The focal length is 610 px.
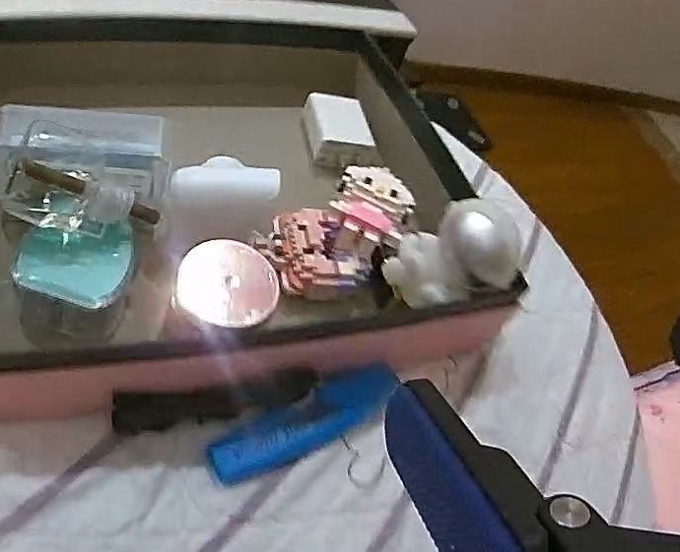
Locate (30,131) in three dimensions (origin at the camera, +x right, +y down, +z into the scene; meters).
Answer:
(-0.140, -0.067, 0.247)

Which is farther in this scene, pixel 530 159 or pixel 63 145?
pixel 530 159

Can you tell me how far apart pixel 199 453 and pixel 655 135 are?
278.5cm

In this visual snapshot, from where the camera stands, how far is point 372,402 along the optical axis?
296mm

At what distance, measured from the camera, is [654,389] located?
744 mm

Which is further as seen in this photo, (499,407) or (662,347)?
(662,347)

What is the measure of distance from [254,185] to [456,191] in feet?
0.431

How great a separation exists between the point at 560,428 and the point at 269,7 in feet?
3.396

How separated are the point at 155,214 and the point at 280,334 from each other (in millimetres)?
84

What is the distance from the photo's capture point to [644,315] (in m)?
1.635

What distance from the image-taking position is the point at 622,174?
208.7cm

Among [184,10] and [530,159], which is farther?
[530,159]

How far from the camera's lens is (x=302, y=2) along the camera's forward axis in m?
1.183

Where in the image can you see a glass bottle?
[69,194]

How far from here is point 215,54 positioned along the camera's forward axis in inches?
15.20

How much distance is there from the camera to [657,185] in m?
2.161

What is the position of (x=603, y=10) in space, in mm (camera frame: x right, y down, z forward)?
(1067, -930, 2001)

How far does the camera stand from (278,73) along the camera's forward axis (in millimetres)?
415
